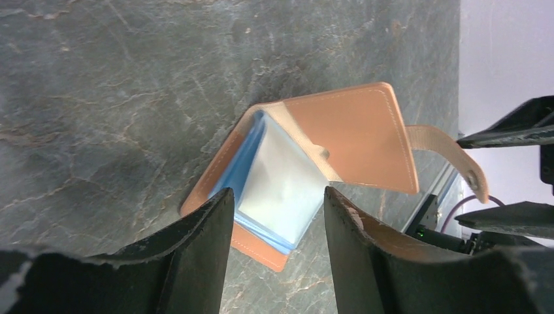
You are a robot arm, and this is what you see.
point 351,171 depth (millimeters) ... 211
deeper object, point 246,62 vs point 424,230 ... point 424,230
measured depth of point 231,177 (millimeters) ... 156
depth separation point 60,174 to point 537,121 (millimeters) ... 69
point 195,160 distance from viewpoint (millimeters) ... 156
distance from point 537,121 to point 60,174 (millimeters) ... 268
